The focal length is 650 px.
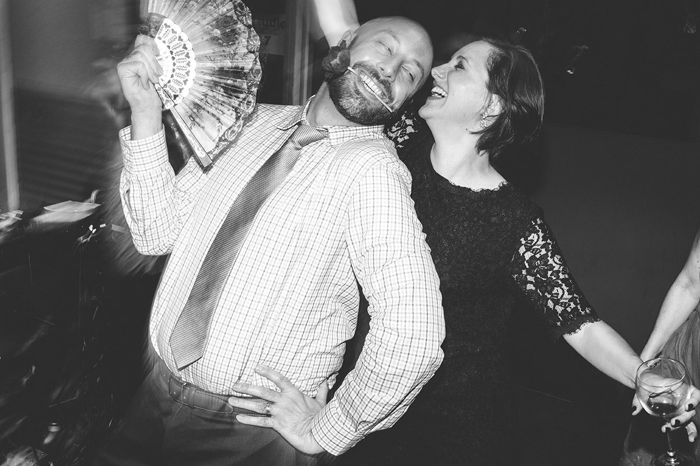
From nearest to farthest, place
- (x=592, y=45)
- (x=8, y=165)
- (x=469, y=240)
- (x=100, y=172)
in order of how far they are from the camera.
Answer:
(x=469, y=240)
(x=8, y=165)
(x=100, y=172)
(x=592, y=45)

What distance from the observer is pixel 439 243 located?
75.5 inches

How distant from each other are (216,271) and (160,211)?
0.81 feet

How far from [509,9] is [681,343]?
2223mm

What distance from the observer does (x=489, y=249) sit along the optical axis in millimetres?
1889

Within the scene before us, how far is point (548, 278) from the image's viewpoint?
1845 mm

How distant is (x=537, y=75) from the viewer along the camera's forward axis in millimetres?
2045

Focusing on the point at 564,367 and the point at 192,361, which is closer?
the point at 192,361

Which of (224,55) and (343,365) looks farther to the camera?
(343,365)

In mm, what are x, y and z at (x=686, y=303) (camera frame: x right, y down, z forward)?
(1329, 277, 2551)

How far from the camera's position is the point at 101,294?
273cm

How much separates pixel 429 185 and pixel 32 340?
4.87 feet

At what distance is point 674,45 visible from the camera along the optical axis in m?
3.57

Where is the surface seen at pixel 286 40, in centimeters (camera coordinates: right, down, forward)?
(-45, -136, 458)

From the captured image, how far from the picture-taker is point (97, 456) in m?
1.63

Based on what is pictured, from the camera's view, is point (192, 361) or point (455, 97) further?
point (455, 97)

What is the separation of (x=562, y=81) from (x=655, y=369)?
106 inches

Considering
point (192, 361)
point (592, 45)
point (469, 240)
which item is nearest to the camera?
point (192, 361)

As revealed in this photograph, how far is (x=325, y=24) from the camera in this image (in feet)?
10.5

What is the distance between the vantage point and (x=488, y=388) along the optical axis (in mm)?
1950

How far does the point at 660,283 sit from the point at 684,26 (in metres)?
1.46

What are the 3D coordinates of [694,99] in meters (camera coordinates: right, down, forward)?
(1.91, -0.74, 3.57)

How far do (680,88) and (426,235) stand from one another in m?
2.46
